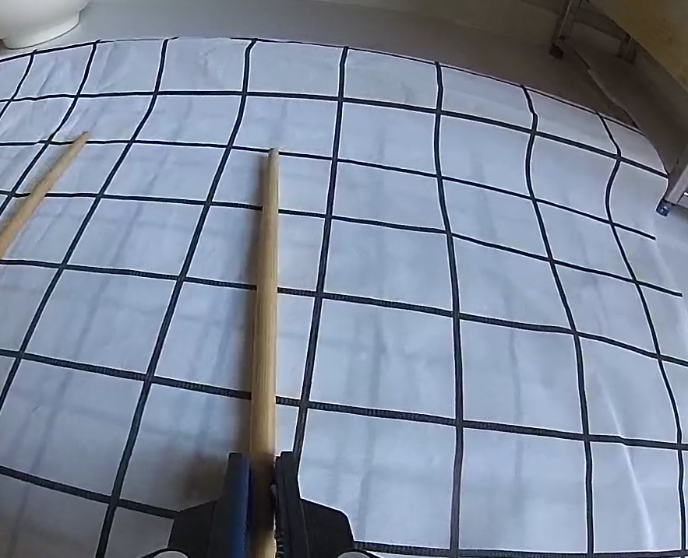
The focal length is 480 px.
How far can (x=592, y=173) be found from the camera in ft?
0.721

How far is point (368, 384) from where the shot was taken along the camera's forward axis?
0.465 feet

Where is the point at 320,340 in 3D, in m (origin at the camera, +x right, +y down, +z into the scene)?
(-0.007, 0.019, 0.149)

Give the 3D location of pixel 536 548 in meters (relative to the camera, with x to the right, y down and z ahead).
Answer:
(0.059, 0.073, 0.115)

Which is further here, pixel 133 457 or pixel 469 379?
pixel 469 379

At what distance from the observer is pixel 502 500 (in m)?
0.124

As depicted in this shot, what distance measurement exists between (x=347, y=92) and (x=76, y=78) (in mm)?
150

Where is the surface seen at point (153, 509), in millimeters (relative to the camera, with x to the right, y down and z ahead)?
(-49, 60, 108)

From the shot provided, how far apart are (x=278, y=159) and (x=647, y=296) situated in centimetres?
17.5

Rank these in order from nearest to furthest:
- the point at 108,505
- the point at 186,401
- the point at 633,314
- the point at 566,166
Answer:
the point at 108,505
the point at 186,401
the point at 633,314
the point at 566,166

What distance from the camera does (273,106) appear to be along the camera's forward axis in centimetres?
22.4

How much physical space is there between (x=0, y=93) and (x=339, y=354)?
25.6cm

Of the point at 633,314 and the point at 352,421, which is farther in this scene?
the point at 633,314

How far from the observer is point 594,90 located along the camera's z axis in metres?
0.312

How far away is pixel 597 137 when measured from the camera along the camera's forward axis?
0.215m

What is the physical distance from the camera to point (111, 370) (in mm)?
132

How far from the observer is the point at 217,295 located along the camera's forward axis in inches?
6.10

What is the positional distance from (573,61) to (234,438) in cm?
40.5

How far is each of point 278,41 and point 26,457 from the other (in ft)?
0.727

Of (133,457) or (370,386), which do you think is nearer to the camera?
(133,457)

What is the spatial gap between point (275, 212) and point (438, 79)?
4.38 inches

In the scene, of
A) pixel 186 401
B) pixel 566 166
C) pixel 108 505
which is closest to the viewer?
pixel 108 505

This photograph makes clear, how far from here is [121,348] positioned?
137 millimetres
